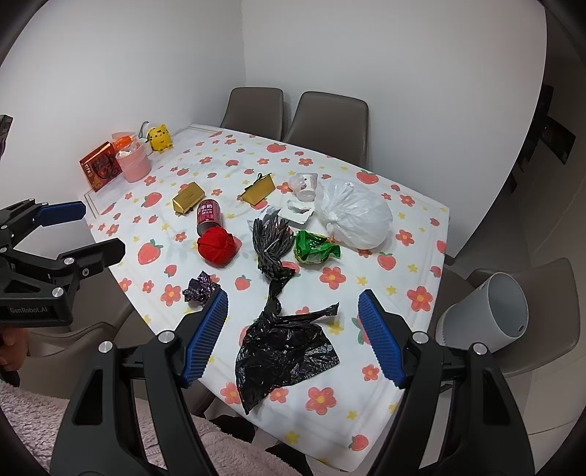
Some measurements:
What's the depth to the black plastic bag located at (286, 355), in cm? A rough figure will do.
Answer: 34 cm
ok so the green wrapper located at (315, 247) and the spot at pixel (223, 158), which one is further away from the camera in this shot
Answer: the spot at pixel (223, 158)
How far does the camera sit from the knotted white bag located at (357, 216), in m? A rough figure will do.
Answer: 0.46 m
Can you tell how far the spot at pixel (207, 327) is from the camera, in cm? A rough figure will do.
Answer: 9 cm
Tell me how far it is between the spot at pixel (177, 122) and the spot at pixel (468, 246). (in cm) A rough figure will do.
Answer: 224 cm
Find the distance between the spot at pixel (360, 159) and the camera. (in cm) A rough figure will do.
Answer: 110 cm
